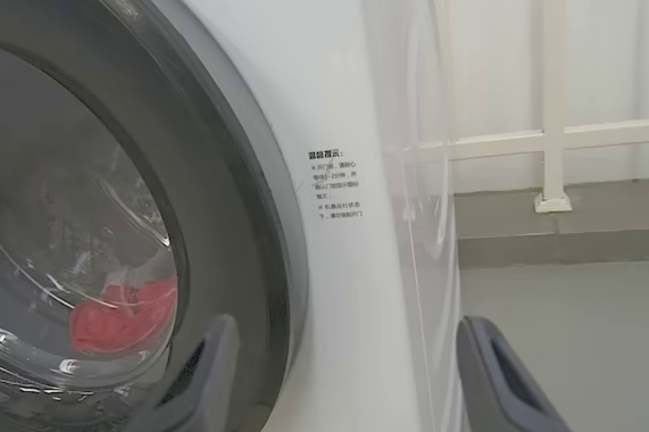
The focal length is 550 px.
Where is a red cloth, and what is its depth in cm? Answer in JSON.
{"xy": [114, 323], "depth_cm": 51.8}
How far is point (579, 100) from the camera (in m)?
1.052
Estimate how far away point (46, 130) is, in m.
0.456
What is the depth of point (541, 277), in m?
1.013
